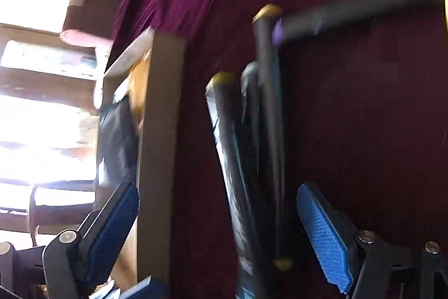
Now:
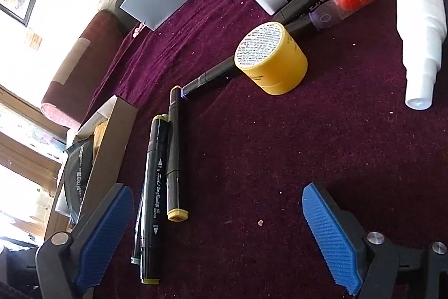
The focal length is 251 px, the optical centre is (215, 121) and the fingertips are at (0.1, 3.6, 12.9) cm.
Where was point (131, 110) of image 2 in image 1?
[176, 44]
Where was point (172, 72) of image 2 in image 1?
out of view
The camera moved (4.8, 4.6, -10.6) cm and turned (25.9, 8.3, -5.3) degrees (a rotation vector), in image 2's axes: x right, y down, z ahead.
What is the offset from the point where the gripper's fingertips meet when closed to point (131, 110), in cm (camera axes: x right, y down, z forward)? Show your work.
Match in image 1: (176, 44)
Lens distortion: small
Without the rotation = (176, 44) rotated by (-25.9, -8.3, 5.3) degrees = (141, 155)
Shift in y = 155 - 110 = 45 px
Pixels from centre = 155 - 121 = 34 px
Depth = (focal length × move down - pixels from centre × move ahead) / shift = (251 × 4.6 - 34 × (-10.6)) / 45 = (1154.6 - (-360.4)) / 45 = 1515 / 45 = 33.7 cm
Right of the camera ≈ -11.9 cm
Down from the camera ≈ -1.5 cm
From the fingertips = (right, down, depth) - fingertips = (-11.9, -1.5, 33.7) - (0.1, 3.6, 12.9) = (-12.0, -5.1, 20.8) cm
Would closing now pinch that exact spot? no
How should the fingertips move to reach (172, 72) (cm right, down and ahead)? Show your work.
Match in image 1: out of view, so can't triangulate
Depth by eye ≈ 31.8 cm
Right of the camera ≈ -5.6 cm
Down from the camera ≈ -6.4 cm
From the fingertips = (right, down, depth) - fingertips = (-5.6, -6.4, 31.8) - (0.1, 3.6, 12.9) = (-5.7, -10.0, 18.9) cm
Would closing now pinch that exact spot? no
